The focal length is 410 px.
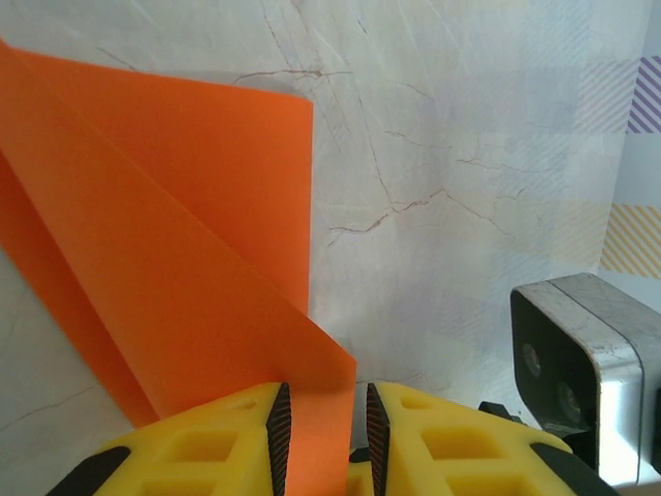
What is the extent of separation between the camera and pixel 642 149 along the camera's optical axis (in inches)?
19.34

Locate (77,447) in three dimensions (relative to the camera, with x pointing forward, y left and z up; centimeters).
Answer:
(8.2, 5.0, -4.1)

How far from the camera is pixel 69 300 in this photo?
0.073 metres

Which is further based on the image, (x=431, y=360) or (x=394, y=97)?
(x=431, y=360)

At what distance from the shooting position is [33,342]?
2.87 inches

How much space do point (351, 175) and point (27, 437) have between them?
101 millimetres

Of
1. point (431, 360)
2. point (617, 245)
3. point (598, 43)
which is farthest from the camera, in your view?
point (617, 245)

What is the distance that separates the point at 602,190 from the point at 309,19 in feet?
1.383

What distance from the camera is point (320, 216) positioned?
12.1 cm

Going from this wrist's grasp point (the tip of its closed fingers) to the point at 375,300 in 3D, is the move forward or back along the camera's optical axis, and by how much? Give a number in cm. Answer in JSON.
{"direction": "forward", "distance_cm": 5.7}

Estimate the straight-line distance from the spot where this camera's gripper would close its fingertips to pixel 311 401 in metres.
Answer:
0.009

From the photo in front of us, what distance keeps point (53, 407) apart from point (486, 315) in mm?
218

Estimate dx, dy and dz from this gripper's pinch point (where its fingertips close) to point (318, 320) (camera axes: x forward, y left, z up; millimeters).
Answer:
(36, 3, 13)

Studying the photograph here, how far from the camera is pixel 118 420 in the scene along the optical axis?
0.286 ft

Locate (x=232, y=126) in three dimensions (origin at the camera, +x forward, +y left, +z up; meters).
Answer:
(0.086, 0.020, 0.026)

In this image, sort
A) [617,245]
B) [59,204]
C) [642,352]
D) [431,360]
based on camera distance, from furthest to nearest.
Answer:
[617,245]
[431,360]
[642,352]
[59,204]

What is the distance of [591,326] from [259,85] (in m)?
0.099

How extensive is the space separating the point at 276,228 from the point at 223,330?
0.029 m

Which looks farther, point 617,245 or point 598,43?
point 617,245

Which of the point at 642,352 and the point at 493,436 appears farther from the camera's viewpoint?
the point at 642,352

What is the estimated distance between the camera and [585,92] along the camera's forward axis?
30.2cm

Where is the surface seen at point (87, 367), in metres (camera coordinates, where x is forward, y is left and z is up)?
(0.081, 0.048, -0.024)

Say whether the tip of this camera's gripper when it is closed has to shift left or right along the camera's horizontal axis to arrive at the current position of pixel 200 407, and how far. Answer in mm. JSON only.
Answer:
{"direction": "left", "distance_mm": 24}

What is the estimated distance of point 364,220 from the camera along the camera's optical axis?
13.6 cm

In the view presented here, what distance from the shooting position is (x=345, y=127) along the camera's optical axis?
0.399 feet

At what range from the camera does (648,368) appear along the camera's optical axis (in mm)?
83

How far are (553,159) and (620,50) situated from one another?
179mm
